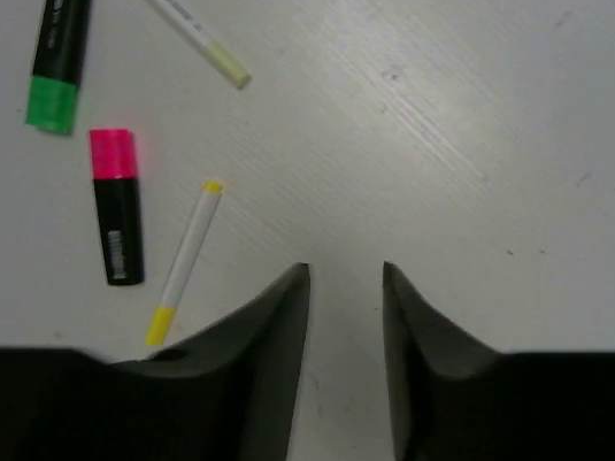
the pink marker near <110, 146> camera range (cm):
29.1
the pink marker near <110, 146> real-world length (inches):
4.1
